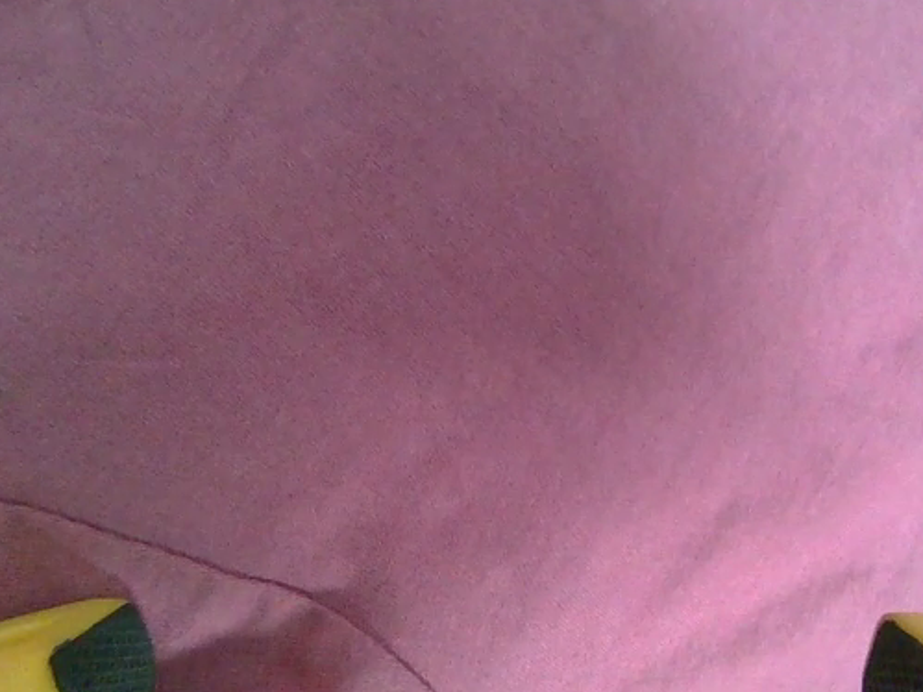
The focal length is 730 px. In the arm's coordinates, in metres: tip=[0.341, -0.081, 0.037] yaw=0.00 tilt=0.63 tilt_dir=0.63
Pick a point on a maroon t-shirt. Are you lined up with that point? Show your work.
Maroon t-shirt: pixel (513, 330)
Where the gripper would land if it went straight down: (424, 579)
Offset right in the picture: about 0.015 m
Offset up in the picture: about 0.039 m
Picture right, in the arm's axes = (cos(yaw), sin(yaw)) = (cos(0.00), sin(0.00)) = (1.000, 0.000)
Picture up, in the arm's axes = (-sin(yaw), cos(yaw)) = (0.000, 1.000)
Move = offset right * picture right + offset up * picture up = 0.015 * (1.000, 0.000) + 0.039 * (0.000, 1.000) = (0.015, 0.039) m
New position = tip + move = (0.341, -0.081) + (0.015, 0.039) = (0.356, -0.042) m
Distance to move = sqrt(0.015^2 + 0.039^2) = 0.042 m
Lined up (within 0.02 m)? 0.042 >= 0.02, so no
